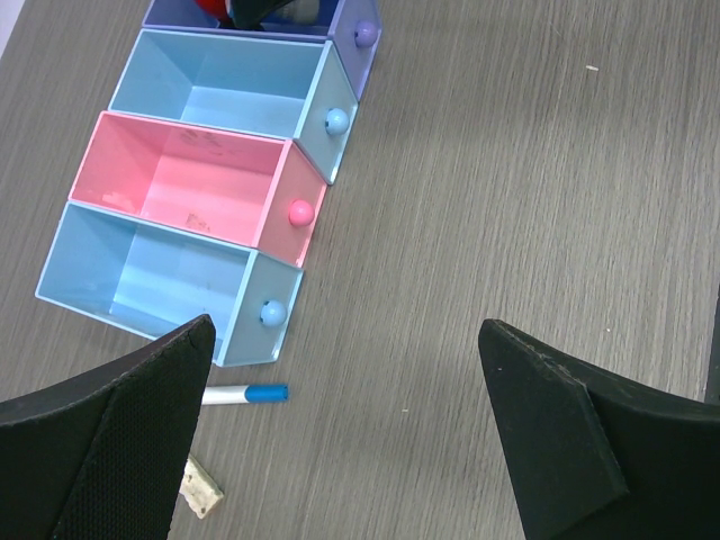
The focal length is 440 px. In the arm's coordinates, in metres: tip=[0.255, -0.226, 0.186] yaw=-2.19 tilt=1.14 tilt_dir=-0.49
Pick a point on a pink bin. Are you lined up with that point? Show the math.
Pink bin: pixel (228, 186)
Going straight down, the gripper lands at: (421, 356)
Gap right in the picture ≈ -0.156 m
Gap up in the picture ≈ 0.143 m
Picture right, in the arm's axes = (cos(yaw), sin(yaw)) = (cos(-2.19), sin(-2.19)) = (-0.580, -0.814)
Picture up, in the arm's axes = (-sin(yaw), cos(yaw)) = (0.814, -0.580)
Move = gap right × picture right + gap up × picture up = -0.156 × (-0.580, -0.814) + 0.143 × (0.814, -0.580) = (0.207, 0.044) m
Goal = tip + move = (0.255, -0.226) + (0.207, 0.044) = (0.462, -0.182) m
Distance to move = √(0.207² + 0.044²) = 0.212 m
Lined up (within 0.02 m)? 0.212 ≥ 0.02, so no
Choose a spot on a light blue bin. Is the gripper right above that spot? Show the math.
Light blue bin: pixel (273, 89)
Going straight down, the gripper lands at: (421, 356)
Gap right in the picture ≈ -0.113 m
Gap up in the picture ≈ 0.222 m
Picture right, in the arm's axes = (cos(yaw), sin(yaw)) = (cos(-2.19), sin(-2.19)) = (-0.580, -0.814)
Picture up, in the arm's axes = (-sin(yaw), cos(yaw)) = (0.814, -0.580)
Move = gap right × picture right + gap up × picture up = -0.113 × (-0.580, -0.814) + 0.222 × (0.814, -0.580) = (0.246, -0.037) m
Goal = tip + move = (0.255, -0.226) + (0.246, -0.037) = (0.501, -0.263) m
Distance to move = √(0.246² + (-0.037)²) = 0.249 m
Lined up (within 0.02 m)? 0.249 ≥ 0.02, so no
